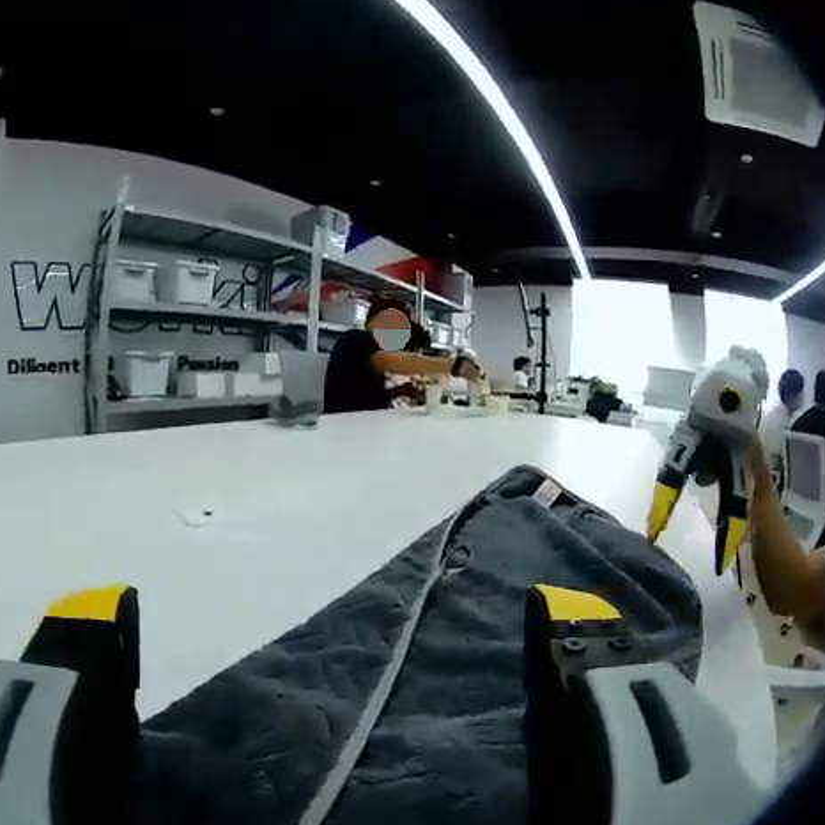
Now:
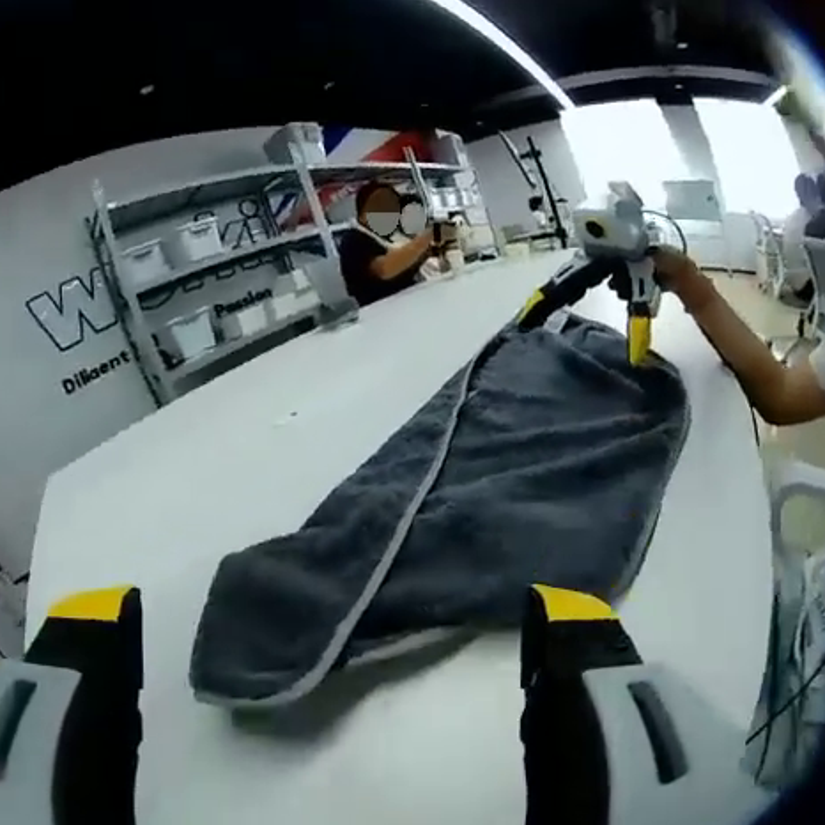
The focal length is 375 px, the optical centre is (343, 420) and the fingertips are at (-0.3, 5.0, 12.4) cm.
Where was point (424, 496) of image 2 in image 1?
[369, 731]
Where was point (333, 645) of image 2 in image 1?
out of view
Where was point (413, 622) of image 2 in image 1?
out of view
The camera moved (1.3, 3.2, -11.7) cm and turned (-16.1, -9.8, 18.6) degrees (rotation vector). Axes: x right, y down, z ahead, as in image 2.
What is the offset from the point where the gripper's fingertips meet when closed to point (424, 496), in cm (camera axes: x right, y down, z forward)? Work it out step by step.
Match in image 1: (369, 731)
Lens distortion: too large to triangulate
Depth ≈ 26.8 cm
Right of the camera ≈ 6.0 cm
Down from the camera ≈ 5.6 cm
Offset = (right, down, depth) - fingertips = (6.0, 5.6, 26.8) - (-0.3, 5.0, 12.4) = (6.3, 0.6, 14.4) cm
If I closed now, would that point be between the fingertips? no
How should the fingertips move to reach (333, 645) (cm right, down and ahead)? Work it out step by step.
Match in image 1: out of view, so can't triangulate
Depth ≈ 16.1 cm
Right of the camera ≈ -0.5 cm
Down from the camera ≈ 11.1 cm
Offset = (right, down, depth) - fingertips = (-0.5, 11.1, 16.1) - (-0.3, 5.0, 12.4) = (-0.2, 6.1, 3.7) cm
If I closed now, would that point be between the fingertips? no
